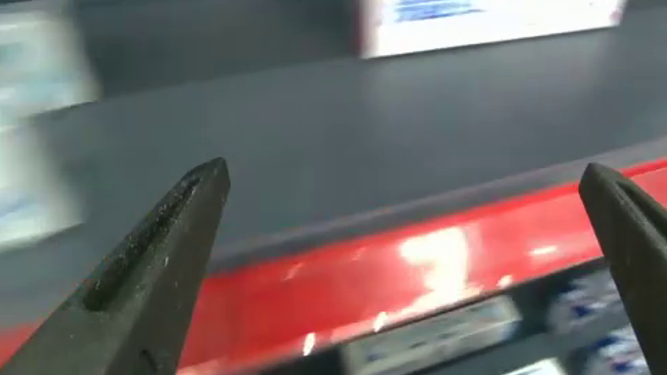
Tell me the depth offset from the surface at (x=51, y=341) to the surface at (x=216, y=113). (in centimeters) Number only. 16.4
Depth to the surface at (x=62, y=73), please. (in centimeters) Number only. 27.6
Find the distance between the surface at (x=43, y=106) and the surface at (x=86, y=149). (in centimeters) Number only. 5.2
Along the viewing direction, how far away is the surface at (x=86, y=149) in centimeters? Number only. 21.9
Depth of the surface at (x=43, y=106) from the viewer in centimeters? Number only. 24.7
Estimate how far from the lens the surface at (x=510, y=163) is. (in centimeters) Number only. 21.0
Tell me if the surface at (x=177, y=168) is nearer to the camera than 40 cm. Answer yes or no. Yes.
The surface at (x=51, y=341) and the surface at (x=177, y=168): distance in centimeters? Number only. 13.9
